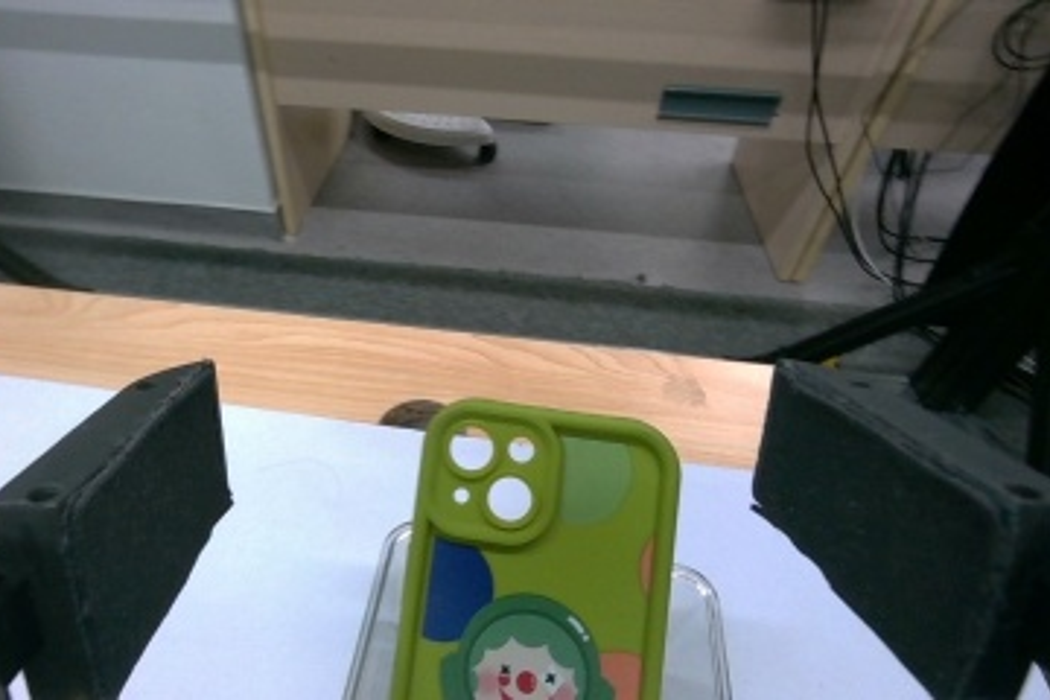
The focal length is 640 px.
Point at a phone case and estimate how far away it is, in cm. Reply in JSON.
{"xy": [546, 494], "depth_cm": 18.7}
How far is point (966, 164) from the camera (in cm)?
152.3
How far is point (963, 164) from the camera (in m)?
1.517
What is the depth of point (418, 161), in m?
1.847
